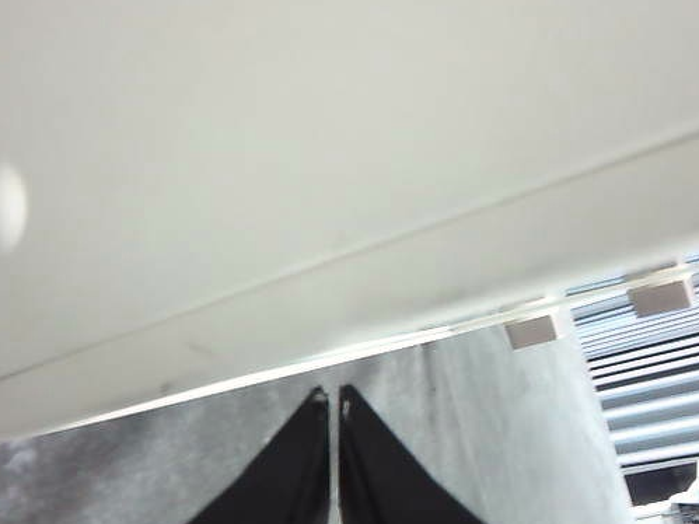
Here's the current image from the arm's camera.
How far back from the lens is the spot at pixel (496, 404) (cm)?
Roughly 55.2cm.
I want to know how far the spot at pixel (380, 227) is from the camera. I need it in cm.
Roughly 9.4cm.
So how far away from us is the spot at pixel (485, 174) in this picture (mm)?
Roughly 87mm.
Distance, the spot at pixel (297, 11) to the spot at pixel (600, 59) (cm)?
Roughly 4.6cm.
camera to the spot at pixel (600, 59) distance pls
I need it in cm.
Roughly 8.1cm.
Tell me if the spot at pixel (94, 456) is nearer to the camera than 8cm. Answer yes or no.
No.
